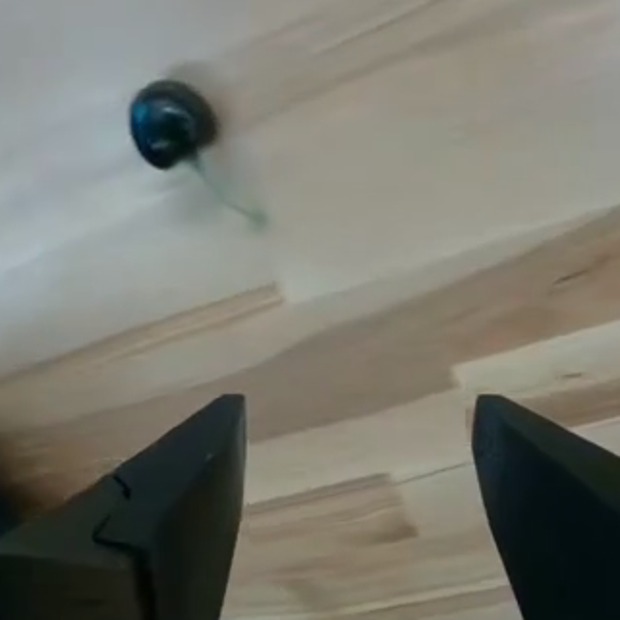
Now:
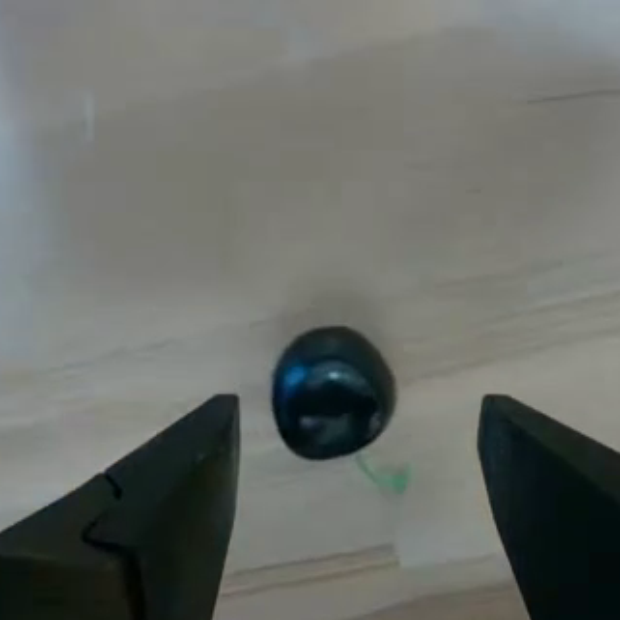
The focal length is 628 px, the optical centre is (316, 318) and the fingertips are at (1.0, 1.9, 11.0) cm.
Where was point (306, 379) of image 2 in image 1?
[150, 112]
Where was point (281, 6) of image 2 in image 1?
out of view
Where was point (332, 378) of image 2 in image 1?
[167, 111]
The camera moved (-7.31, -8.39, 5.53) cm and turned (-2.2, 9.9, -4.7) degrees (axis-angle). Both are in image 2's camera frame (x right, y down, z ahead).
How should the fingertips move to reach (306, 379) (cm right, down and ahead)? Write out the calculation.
In image 1: (150, 112)
Lens distortion: small
Without the rotation = (150, 112) rotated by (2.2, -9.9, 4.7) degrees = (44, 52)
Shift in y = 52 - 379 = -327 px
Pixels from centre = 52 - 318 = -266 px
Depth = (focal length * move down - pixels from centre * move ahead) / shift = (628 * (-8.39) - (-266) * 5.53) / (-327) = (-5268.92 - (-1470.98)) / (-327) = -3797.94 / (-327) = 11.6 cm
Right of the camera = (x - centre x) * depth / focal length = (306 - 316) * 11.6 / 628 = -0.2 cm
Down from the camera = (y - centre y) * depth / focal length = (379 - 318) * 11.6 / 628 = 1.1 cm
Offset = (right, down, depth) - fingertips = (-0.2, 1.1, 11.6) - (1.0, 1.9, 11.0) = (-1.2, -0.8, 0.6) cm
If I closed now, would that point be between the fingertips? maybe
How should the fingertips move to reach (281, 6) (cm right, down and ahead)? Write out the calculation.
In image 1: out of view, so can't triangulate
Depth by eye: about 9.6 cm
Right of the camera = (x - centre x) * depth / focal length = (281 - 316) * 9.6 / 628 = -0.5 cm
Down from the camera = (y - centre y) * depth / focal length = (6 - 318) * 9.6 / 628 = -4.8 cm
Offset = (right, down, depth) - fingertips = (-0.5, -4.8, 9.6) - (1.0, 1.9, 11.0) = (-1.5, -6.7, -1.4) cm
If I closed now, would that point be between the fingertips? no
